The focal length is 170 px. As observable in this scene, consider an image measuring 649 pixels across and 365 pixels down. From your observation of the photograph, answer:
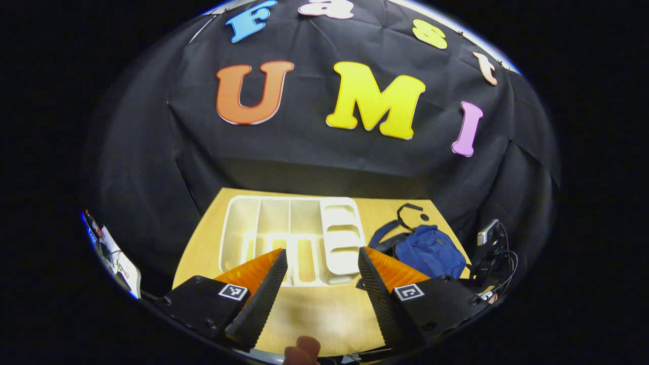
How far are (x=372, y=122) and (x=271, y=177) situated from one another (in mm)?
480

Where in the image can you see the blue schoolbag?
(430,251)

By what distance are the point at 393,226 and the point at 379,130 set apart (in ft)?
1.38

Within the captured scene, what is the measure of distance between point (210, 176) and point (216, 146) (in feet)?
0.68

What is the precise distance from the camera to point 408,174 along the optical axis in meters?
0.65

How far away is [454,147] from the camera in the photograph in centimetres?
52.7

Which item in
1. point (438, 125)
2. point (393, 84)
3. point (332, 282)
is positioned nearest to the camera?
point (332, 282)

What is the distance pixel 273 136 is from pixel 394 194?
2.044 ft

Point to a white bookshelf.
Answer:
(291,238)

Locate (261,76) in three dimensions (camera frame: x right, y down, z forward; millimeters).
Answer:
(-225, -441, 419)

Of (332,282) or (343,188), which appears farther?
(343,188)

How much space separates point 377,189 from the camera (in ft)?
2.33

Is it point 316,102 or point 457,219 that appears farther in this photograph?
point 457,219

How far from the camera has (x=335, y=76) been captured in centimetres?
41.8

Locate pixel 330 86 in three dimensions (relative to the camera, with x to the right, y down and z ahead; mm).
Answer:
(21, -372, 444)

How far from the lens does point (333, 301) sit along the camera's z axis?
0.32m

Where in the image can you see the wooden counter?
(324, 314)

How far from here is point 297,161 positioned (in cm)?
61.9

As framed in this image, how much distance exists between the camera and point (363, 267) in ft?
0.39

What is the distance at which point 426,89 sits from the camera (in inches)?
15.94
